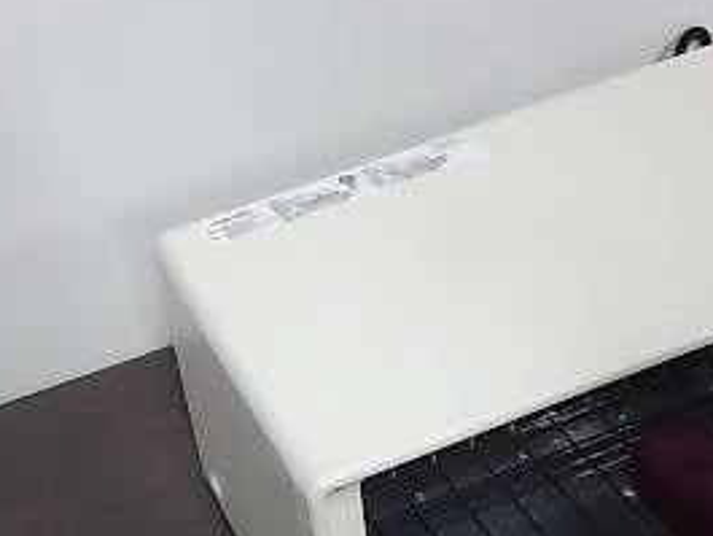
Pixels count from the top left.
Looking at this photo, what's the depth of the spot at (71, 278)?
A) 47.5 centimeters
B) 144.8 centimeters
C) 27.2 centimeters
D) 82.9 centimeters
D)
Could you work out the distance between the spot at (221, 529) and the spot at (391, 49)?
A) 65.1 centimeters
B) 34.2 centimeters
B)
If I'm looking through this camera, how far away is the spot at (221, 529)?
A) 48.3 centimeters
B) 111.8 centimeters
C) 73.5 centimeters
C)
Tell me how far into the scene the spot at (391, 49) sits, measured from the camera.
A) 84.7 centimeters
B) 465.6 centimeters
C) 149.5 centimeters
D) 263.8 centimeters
A)
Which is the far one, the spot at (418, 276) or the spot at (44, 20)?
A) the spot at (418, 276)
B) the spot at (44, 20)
B)
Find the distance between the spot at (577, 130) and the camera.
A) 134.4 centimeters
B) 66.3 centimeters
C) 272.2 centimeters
B)
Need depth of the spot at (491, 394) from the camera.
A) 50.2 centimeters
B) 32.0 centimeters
A)
